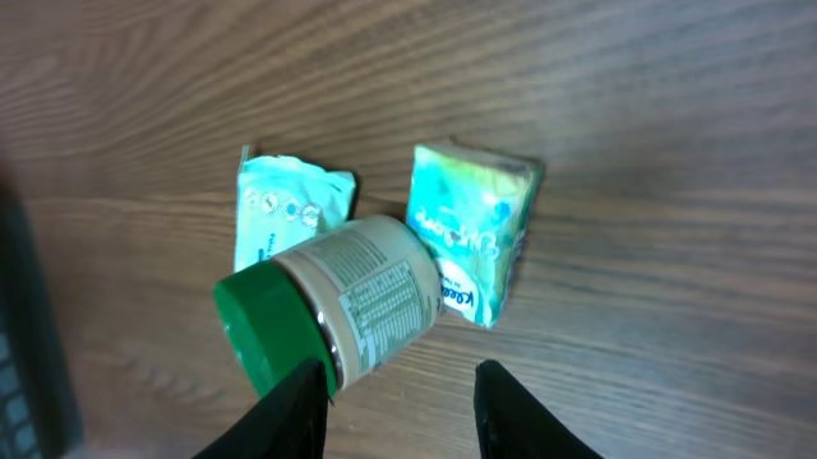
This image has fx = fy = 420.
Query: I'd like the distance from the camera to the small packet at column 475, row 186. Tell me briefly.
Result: In camera coordinates, the small packet at column 475, row 186 has a depth of 16.8 centimetres.
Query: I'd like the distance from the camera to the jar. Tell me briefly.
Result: In camera coordinates, the jar has a depth of 15.9 centimetres.
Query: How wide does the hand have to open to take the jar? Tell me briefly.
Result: The estimated width of the jar is 5.9 centimetres.
